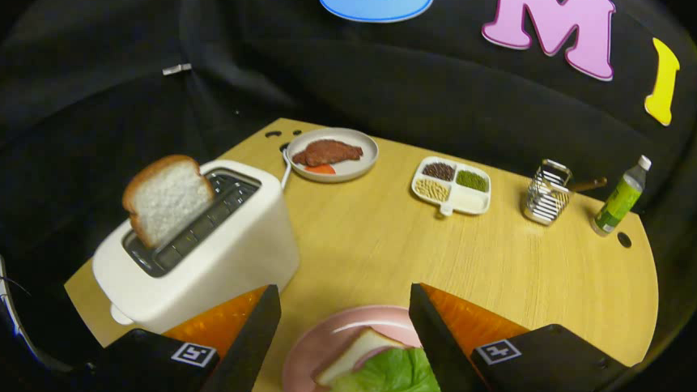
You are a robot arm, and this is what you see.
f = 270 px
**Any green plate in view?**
No

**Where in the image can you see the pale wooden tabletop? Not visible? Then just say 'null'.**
383,240

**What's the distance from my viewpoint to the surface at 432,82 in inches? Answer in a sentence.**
The surface at 432,82 appears at a camera distance of 21.9 inches.

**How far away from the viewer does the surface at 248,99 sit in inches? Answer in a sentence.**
The depth of the surface at 248,99 is 30.9 inches.

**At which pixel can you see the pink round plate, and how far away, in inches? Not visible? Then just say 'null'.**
310,370, 9.1 inches

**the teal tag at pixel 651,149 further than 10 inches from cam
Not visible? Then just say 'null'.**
null

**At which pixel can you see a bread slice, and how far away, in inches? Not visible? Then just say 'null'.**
354,354, 9.6 inches

